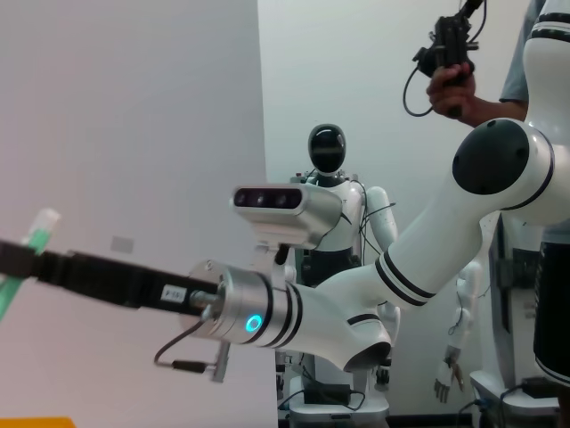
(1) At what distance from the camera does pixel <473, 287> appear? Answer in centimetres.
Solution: 235.6 centimetres
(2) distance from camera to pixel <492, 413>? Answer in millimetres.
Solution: 2498 millimetres
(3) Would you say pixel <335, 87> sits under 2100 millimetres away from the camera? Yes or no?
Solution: No
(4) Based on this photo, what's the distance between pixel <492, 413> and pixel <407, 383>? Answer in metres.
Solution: 0.448 metres
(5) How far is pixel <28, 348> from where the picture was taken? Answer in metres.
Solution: 0.744 metres
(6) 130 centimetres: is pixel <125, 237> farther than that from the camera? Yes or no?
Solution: No
